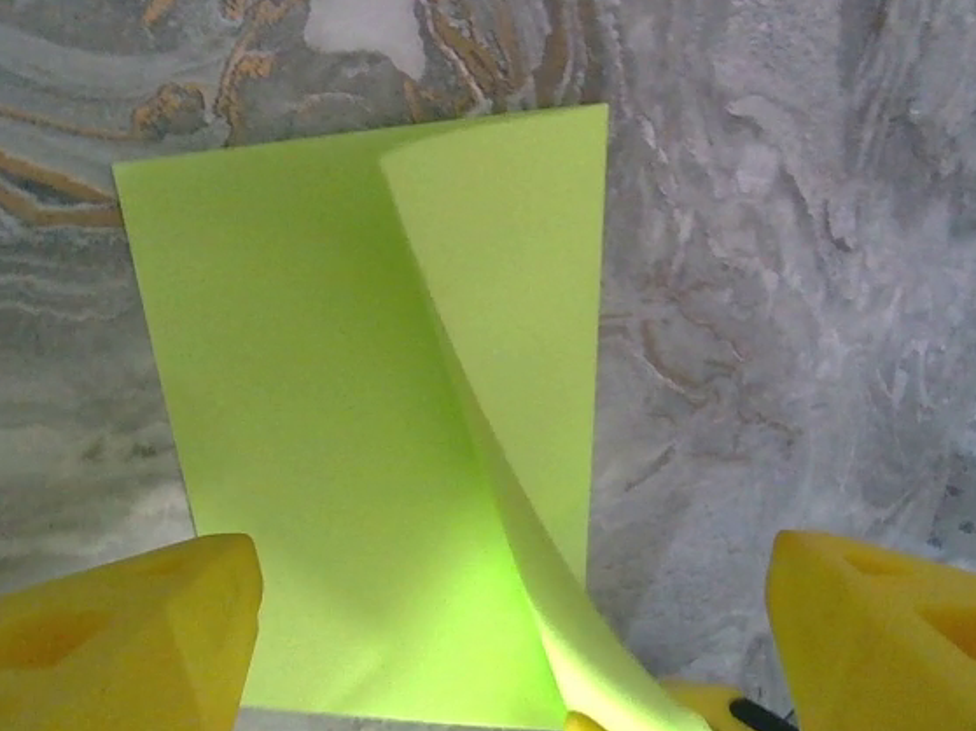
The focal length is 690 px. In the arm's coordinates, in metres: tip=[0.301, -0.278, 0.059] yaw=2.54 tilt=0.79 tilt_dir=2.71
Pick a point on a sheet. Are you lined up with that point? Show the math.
Sheet: pixel (319, 401)
Going straight down, the gripper lands at: (347, 461)
Error right in the image ≈ -0.003 m
Error up in the image ≈ 0.014 m
Image right, in the arm's axes = (cos(yaw), sin(yaw)) = (cos(2.54), sin(2.54)) = (-0.824, 0.566)
Image up, in the arm's axes = (-sin(yaw), cos(yaw)) = (-0.566, -0.824)
Move = error right * image right + error up * image up = -0.003 * (-0.824, 0.566) + 0.014 * (-0.566, -0.824) = (-0.005, -0.013) m
New position = tip + move = (0.301, -0.278) + (-0.005, -0.013) = (0.296, -0.291) m
Distance to move = sqrt((-0.005)^2 + (-0.013)^2) = 0.014 m
Lined up (within 0.02 m)? 0.014 < 0.02, so yes
